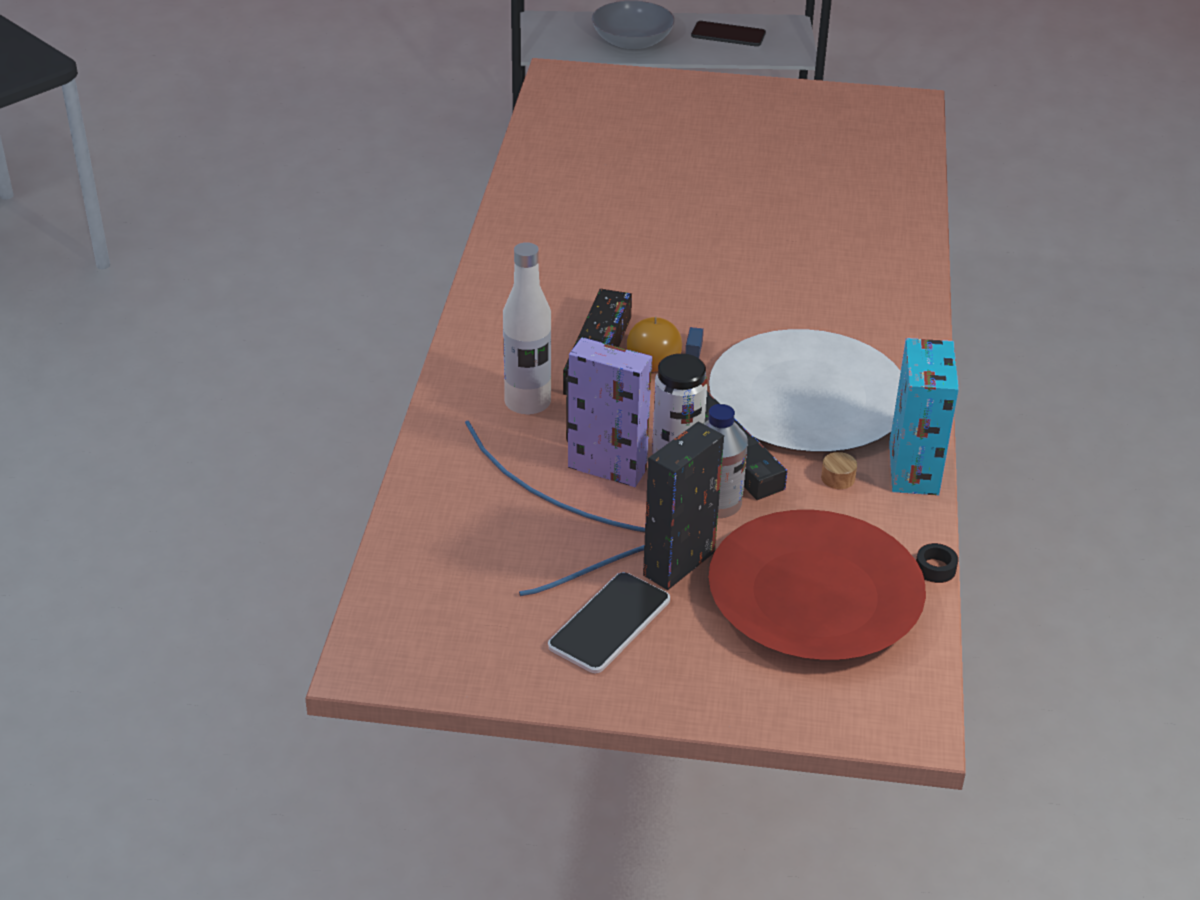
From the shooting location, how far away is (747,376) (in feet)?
7.668

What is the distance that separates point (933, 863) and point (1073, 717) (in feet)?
1.266

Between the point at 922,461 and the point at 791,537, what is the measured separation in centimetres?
19.1

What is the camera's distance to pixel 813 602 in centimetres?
201.6

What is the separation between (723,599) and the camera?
1996 mm

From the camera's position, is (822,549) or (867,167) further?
(867,167)

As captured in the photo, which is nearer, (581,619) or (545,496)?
(581,619)

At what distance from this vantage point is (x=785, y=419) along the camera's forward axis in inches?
89.49

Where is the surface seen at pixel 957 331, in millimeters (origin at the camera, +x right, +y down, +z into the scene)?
(721, -239, 3589)

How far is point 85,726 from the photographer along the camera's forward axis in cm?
274.0

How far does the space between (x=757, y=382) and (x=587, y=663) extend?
0.558m

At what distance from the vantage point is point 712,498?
2016 millimetres

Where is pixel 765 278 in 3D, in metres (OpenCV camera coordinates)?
(0.235, -0.244, 2.528)

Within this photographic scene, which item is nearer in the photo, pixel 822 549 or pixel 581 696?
pixel 581 696

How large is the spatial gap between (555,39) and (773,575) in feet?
7.155

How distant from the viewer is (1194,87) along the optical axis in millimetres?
4410

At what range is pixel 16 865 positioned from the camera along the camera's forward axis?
8.323ft
